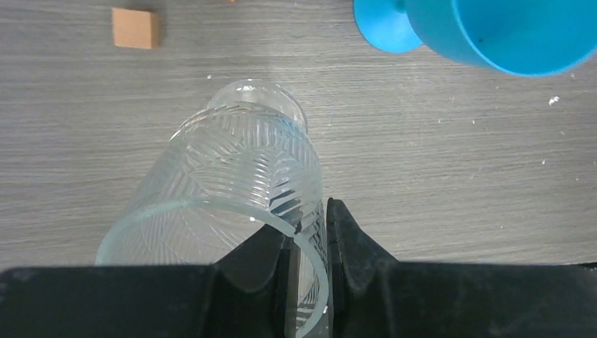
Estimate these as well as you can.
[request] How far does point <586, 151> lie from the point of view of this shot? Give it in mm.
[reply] 369 millimetres
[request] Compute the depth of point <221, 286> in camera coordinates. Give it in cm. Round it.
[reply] 4 centimetres
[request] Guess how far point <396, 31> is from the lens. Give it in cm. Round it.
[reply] 30 centimetres
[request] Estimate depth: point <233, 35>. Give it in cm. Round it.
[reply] 29 centimetres
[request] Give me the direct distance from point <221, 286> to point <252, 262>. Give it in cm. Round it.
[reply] 5 centimetres
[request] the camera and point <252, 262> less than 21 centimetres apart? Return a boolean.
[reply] true
